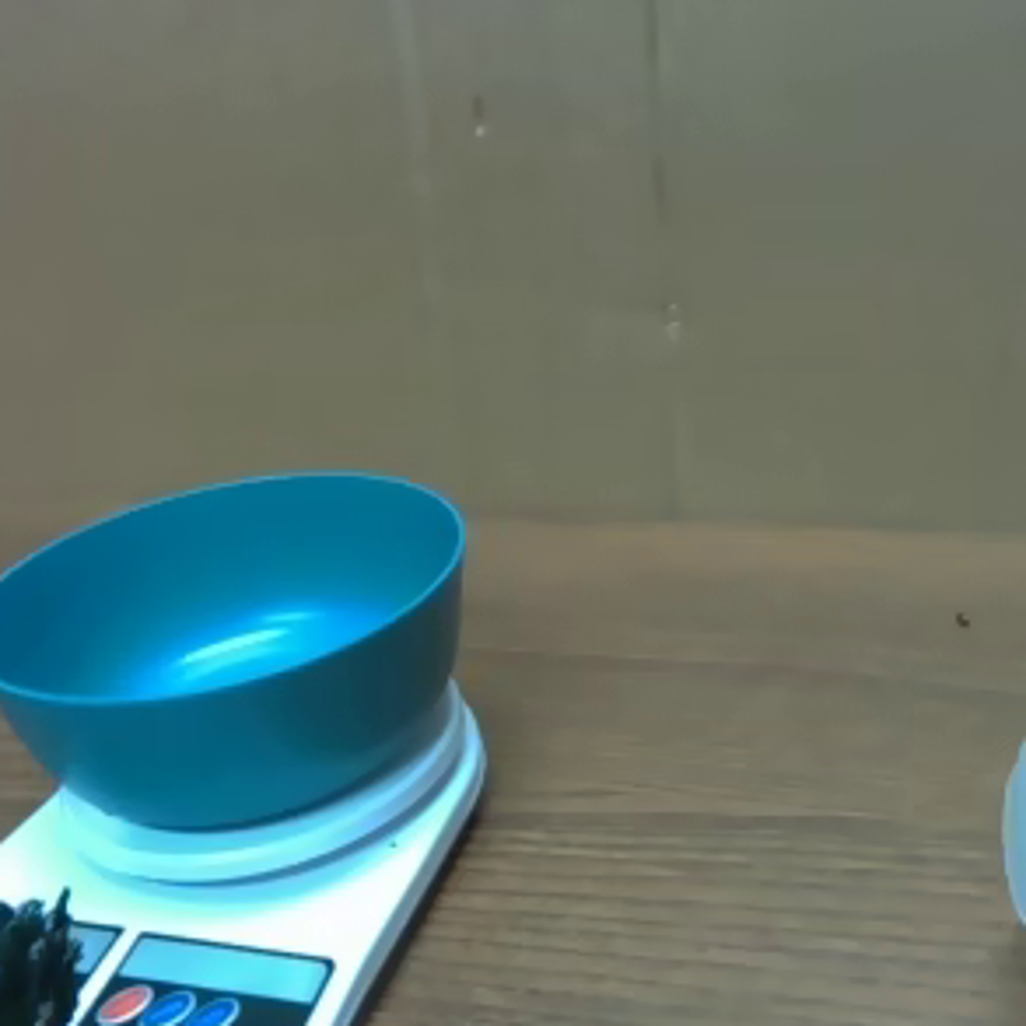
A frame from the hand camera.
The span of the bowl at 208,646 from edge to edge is 5.3 inches.
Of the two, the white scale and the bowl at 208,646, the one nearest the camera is the white scale.
